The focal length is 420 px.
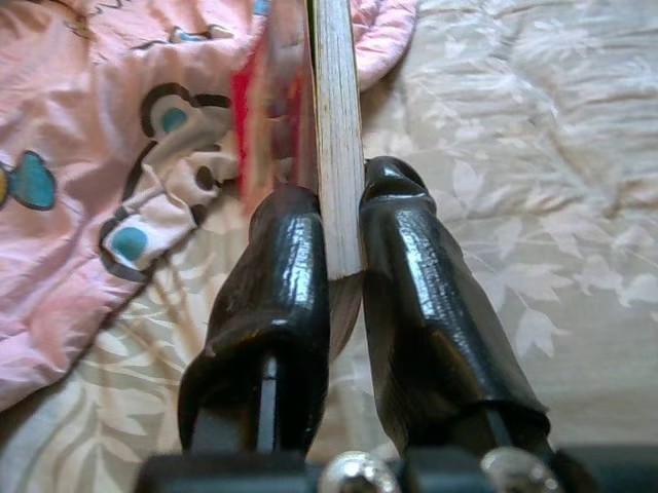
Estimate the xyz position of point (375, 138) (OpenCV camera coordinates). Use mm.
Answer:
(45, -93, 369)

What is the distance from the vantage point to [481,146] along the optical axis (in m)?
0.35

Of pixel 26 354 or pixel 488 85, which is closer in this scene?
pixel 26 354

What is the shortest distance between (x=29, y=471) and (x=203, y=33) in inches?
18.79

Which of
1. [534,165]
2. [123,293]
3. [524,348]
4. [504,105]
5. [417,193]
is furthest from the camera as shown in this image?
[504,105]

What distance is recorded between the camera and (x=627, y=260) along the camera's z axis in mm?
261

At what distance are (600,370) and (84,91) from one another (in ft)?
1.34

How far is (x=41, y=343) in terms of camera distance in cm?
24.5

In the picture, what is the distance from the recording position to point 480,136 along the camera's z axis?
35.6cm

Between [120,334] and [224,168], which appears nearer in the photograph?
[120,334]

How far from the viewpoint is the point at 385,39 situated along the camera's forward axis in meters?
0.44

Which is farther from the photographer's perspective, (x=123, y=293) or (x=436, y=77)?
(x=436, y=77)

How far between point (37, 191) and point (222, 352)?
0.32 m

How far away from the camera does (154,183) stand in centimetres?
32.7

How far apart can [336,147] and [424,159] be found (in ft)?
0.92

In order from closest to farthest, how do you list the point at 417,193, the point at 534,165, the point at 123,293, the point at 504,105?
1. the point at 417,193
2. the point at 123,293
3. the point at 534,165
4. the point at 504,105

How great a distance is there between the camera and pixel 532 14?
0.48 meters

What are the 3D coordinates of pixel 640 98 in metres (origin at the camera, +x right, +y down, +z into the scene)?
(0.281, -0.128, 0.364)

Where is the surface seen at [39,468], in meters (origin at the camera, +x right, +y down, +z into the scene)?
(-0.148, 0.118, 0.214)

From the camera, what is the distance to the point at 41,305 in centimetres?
26.3

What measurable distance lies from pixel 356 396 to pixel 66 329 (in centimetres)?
18.0

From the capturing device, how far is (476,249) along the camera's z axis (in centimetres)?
28.0

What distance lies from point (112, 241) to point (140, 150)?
0.282ft
